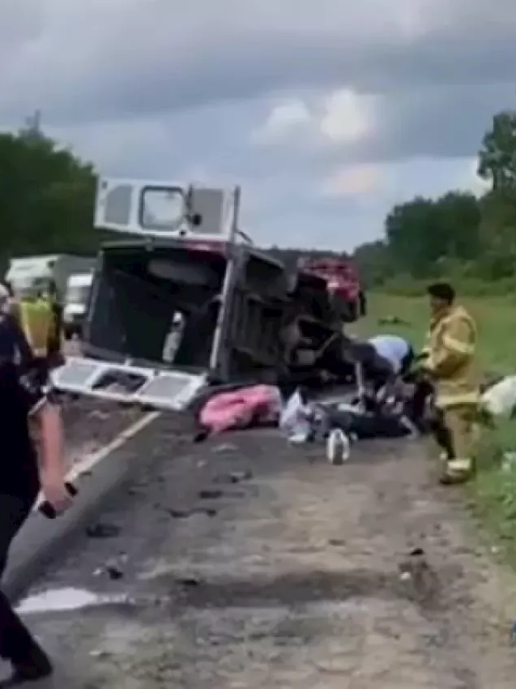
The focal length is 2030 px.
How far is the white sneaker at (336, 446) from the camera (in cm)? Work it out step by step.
Edge pixels: (338, 428), (338, 464)
Actual size parallel to the image plane ≈ 32.5 cm
Size in pixels = 464 - 428 = 36 px
Distance = focal length · actual size / size in pixels = 2030 · 32.5 / 36 = 1832.6 cm
